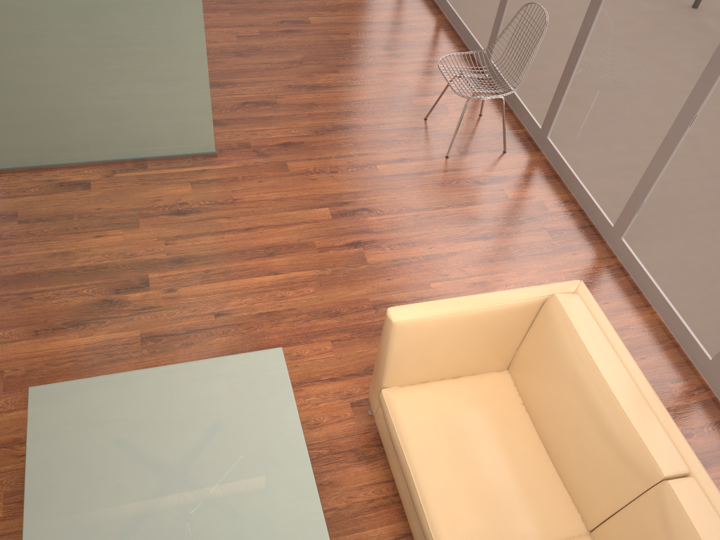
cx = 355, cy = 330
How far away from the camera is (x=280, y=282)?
3.44 meters

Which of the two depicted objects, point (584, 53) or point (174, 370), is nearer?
point (174, 370)

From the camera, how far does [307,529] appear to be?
80.4 inches

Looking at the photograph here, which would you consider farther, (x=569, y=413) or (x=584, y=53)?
(x=584, y=53)

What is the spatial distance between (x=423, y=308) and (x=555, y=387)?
60cm

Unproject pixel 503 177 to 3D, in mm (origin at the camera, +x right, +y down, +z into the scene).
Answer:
(1010, -1039, 4223)

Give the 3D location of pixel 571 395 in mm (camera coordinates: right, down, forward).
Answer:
(807, 243, 2314)

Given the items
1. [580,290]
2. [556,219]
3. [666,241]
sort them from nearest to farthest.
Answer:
[580,290], [666,241], [556,219]

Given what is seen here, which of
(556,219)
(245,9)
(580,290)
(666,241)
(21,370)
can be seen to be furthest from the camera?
(245,9)

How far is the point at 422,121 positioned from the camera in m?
4.53

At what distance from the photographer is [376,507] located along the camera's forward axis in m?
2.70

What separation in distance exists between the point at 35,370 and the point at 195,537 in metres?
1.46

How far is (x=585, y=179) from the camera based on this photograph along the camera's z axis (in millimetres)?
4025

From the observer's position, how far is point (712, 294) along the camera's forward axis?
3.18 metres

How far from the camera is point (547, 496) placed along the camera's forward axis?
2371 mm

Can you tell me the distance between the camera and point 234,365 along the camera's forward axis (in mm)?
2402

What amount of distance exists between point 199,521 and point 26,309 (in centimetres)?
177

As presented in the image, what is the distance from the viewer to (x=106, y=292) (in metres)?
3.27

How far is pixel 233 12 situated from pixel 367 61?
1270mm

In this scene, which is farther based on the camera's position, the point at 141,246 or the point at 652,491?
the point at 141,246

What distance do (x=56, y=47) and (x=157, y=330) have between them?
1.60m

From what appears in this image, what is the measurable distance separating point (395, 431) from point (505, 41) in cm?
353

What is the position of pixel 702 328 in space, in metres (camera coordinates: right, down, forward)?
(1.83, -0.01, 3.28)
